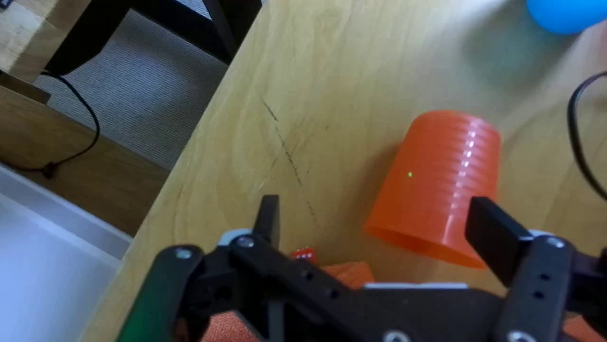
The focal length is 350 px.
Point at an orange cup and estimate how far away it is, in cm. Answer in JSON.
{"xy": [434, 185], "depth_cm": 19.6}
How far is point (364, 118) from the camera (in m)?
0.266
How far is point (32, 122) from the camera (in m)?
1.067
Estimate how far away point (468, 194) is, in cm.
19.3
